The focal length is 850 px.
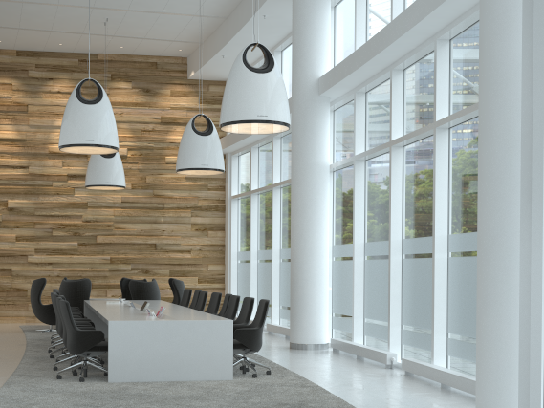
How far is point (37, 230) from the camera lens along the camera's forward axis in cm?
2056

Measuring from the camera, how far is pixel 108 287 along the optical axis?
68.2 feet

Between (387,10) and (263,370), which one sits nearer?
(263,370)

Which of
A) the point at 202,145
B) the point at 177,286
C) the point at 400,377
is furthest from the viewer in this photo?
the point at 177,286

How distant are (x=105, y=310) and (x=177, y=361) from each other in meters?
2.76

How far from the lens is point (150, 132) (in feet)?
70.1

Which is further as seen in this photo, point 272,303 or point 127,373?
point 272,303

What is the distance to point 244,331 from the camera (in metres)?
10.4

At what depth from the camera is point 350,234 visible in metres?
14.5

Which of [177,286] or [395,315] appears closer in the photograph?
[395,315]

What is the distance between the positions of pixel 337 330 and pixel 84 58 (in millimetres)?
10311

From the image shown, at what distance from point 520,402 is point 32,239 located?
16974 mm

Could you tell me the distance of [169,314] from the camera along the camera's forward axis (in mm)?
11203

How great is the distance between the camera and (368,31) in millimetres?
13965

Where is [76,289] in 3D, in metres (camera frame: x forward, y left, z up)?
(16.49, 3.86, -1.68)

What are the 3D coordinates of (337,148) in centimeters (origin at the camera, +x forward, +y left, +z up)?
(1524, -115, 96)

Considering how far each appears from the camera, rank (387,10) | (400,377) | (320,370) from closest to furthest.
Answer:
(400,377) → (320,370) → (387,10)

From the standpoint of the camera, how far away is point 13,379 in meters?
9.81

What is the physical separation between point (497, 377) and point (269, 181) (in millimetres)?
12346

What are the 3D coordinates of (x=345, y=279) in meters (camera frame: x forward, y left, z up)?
(14.62, -1.26, -1.30)

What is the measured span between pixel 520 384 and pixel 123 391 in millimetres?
4983

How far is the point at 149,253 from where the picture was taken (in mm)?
21116

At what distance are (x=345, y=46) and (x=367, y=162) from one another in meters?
2.40
